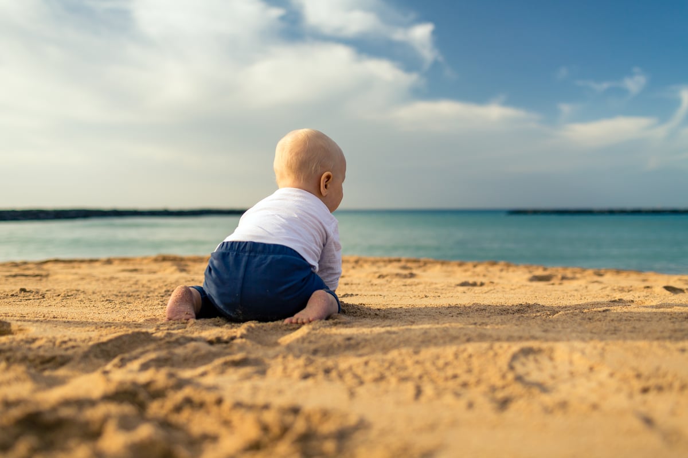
Input: the depth at the white long-sleeve shirt? Report lengths in cm.
Output: 106.3
Input: Tell me if the navy blue shorts is nearer to the camera than 200 centimetres.
Output: Yes.
Input: I'd like the distance from the camera to the baby. Report lengths in cm.
Output: 102.7
Input: Along the viewing direction, how far away is pixel (325, 232)? Report lengths in cm.
Output: 111.7
Input: What's the depth of pixel (204, 305) in this frame? Report lengths in cm.
Output: 111.5
Input: From this vantage point, how far off is pixel (303, 206)? Report lengths in cm.
Output: 109.6
